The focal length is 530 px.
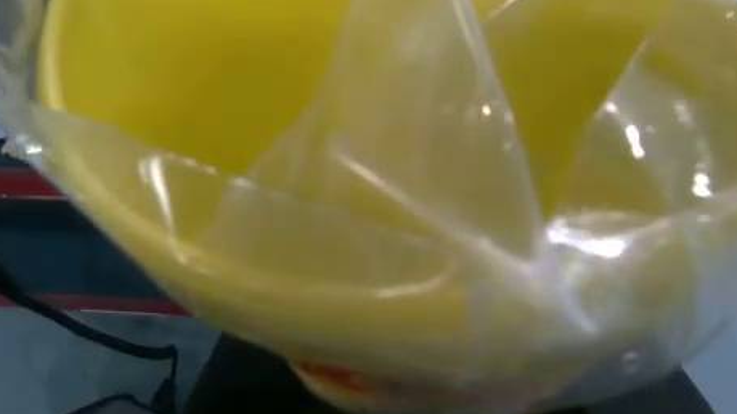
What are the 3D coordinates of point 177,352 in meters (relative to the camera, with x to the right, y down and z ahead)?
(-0.369, 0.280, 1.042)

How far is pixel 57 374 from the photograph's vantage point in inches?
40.60

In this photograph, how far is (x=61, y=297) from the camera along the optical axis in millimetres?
1026

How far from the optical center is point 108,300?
102.2 centimetres

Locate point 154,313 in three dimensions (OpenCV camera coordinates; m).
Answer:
(-0.423, 0.211, 1.065)

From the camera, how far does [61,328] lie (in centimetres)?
105.8

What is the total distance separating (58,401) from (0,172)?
21.69 inches

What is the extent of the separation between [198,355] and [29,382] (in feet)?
1.037

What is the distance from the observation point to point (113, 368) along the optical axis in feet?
3.384

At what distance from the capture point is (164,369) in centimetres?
102.9

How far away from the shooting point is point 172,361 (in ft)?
3.397

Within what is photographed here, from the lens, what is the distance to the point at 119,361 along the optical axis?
1.034 metres

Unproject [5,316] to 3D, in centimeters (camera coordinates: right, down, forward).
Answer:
(-72.0, 21.7, 106.8)

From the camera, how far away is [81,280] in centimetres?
102.6
